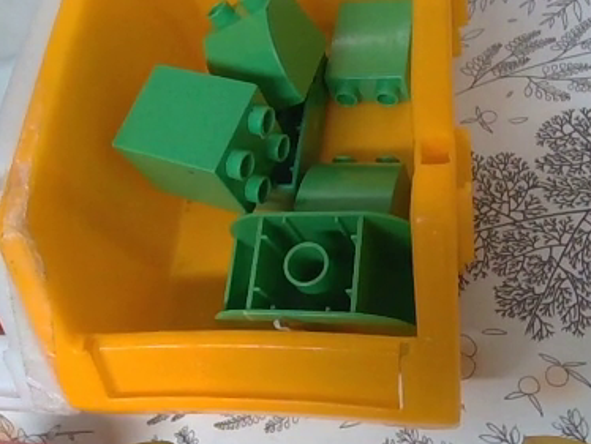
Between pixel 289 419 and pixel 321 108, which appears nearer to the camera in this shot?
pixel 289 419

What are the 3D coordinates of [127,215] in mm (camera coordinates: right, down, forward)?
(-56, -2, 211)

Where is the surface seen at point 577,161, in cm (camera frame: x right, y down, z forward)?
(9.9, -2.1, 21.0)

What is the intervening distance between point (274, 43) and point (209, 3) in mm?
65

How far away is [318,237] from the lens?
7.40 inches

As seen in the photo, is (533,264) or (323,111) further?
(323,111)

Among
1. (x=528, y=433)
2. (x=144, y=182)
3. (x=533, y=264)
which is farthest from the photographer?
(x=144, y=182)

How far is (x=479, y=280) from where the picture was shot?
204 mm

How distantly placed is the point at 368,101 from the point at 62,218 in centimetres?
12.1

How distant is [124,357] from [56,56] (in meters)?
0.09

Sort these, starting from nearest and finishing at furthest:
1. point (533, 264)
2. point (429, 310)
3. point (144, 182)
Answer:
point (429, 310) → point (533, 264) → point (144, 182)

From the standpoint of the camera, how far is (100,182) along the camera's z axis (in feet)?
0.65

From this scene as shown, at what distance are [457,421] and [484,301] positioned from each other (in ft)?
0.17

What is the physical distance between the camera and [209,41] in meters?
0.22

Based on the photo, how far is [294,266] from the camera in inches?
7.11

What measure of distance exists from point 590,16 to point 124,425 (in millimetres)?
233

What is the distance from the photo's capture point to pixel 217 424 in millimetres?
212

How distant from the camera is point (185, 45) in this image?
0.822ft

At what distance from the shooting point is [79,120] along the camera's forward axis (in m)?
0.19

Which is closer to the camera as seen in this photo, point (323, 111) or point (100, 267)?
point (100, 267)

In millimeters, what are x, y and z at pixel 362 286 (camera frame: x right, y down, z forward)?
(19, 18, 171)

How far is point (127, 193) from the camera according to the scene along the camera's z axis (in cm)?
21.1

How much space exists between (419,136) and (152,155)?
0.09 m
